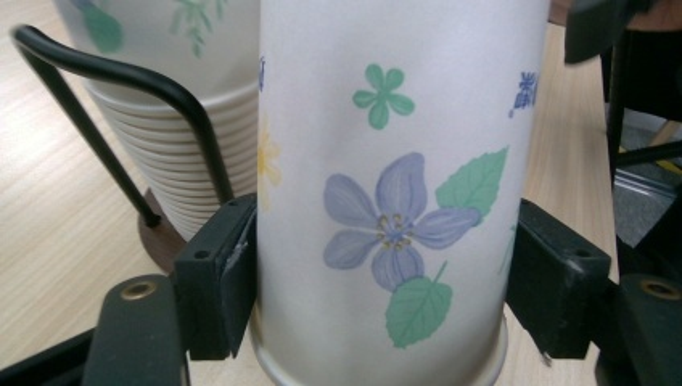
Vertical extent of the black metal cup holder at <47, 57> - 13 cm
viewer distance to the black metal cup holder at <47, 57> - 10 cm
